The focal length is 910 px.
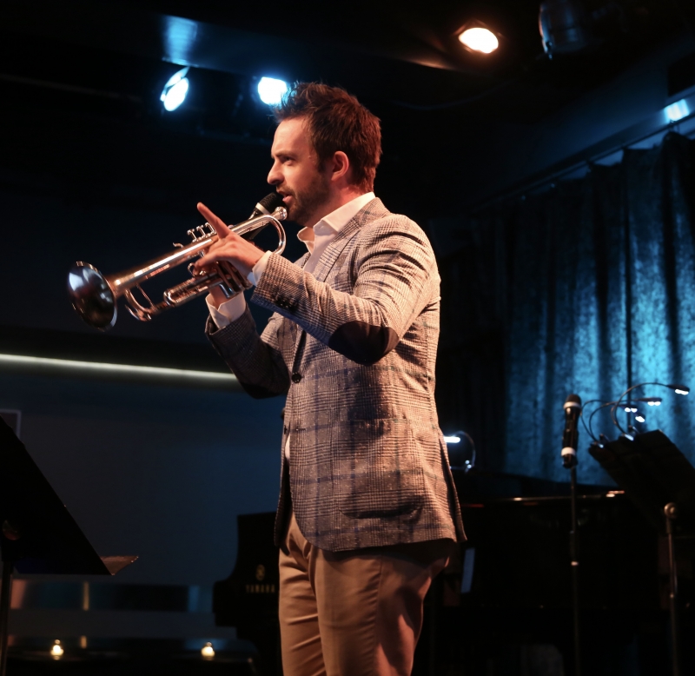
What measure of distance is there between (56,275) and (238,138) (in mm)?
1766

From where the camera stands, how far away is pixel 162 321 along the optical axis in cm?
657

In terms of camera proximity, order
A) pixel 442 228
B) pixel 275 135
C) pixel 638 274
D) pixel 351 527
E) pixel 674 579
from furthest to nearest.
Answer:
1. pixel 442 228
2. pixel 638 274
3. pixel 674 579
4. pixel 275 135
5. pixel 351 527

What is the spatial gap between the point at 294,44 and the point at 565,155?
2.04m

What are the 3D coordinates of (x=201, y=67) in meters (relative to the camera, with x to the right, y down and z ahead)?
(-0.79, -1.46, 4.94)

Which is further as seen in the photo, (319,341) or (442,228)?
(442,228)

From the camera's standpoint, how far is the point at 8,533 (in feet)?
6.57

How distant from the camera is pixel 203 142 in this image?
588 centimetres

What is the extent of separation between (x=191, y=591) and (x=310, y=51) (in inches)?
165

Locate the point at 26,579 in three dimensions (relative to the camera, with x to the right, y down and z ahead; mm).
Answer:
(-2316, 1746, 6582)

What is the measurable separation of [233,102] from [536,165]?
204cm

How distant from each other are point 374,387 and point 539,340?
4.09 metres

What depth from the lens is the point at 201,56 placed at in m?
4.78

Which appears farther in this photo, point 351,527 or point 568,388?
point 568,388

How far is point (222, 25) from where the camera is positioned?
14.5 ft

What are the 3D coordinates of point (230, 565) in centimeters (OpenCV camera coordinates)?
(-91, 177, 711)

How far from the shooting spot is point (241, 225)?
219cm

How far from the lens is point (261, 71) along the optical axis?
4883 mm

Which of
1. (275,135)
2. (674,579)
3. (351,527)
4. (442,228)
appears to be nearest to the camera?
(351,527)

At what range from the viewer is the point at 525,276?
231 inches

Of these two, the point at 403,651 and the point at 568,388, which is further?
the point at 568,388

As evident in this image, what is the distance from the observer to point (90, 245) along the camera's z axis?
645 centimetres

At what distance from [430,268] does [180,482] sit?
18.1ft
